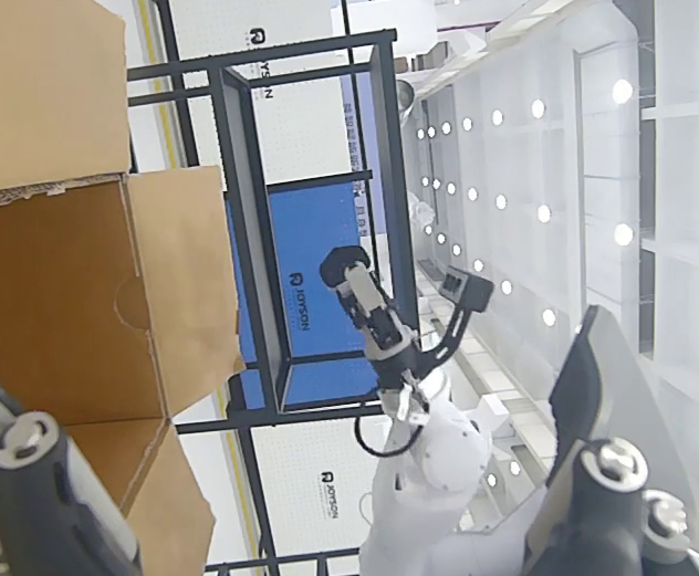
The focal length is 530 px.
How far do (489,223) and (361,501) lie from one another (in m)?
4.877

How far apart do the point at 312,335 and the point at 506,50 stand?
5137 mm

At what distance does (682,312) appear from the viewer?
15.781 feet

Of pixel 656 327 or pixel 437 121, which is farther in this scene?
pixel 437 121

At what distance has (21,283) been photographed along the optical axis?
0.444 m

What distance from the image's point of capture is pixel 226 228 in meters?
0.541

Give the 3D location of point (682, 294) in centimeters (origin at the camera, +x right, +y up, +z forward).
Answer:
(298.9, -5.9, 479.6)

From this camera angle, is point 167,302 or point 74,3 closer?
point 74,3

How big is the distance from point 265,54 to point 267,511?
10.580ft

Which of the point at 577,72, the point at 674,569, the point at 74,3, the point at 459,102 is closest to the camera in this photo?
the point at 674,569

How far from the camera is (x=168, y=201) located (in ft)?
1.547

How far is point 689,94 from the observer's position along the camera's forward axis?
4.482 meters

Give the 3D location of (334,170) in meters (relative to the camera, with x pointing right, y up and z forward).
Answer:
(-0.092, 0.711, 3.226)

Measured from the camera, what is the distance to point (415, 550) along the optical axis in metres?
0.595

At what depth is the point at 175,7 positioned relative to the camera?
2.979 meters

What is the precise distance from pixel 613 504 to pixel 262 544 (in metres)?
3.941

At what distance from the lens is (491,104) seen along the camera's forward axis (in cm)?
715.1

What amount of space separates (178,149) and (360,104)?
44.84 inches

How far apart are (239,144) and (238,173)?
0.078 metres

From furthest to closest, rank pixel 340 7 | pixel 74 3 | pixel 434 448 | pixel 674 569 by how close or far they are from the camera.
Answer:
pixel 340 7 > pixel 434 448 > pixel 74 3 > pixel 674 569

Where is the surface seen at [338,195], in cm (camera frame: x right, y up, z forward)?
(-6.5, 56.7, 325.0)

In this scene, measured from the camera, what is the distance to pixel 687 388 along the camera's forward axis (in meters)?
4.823

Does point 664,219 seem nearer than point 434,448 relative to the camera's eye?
No
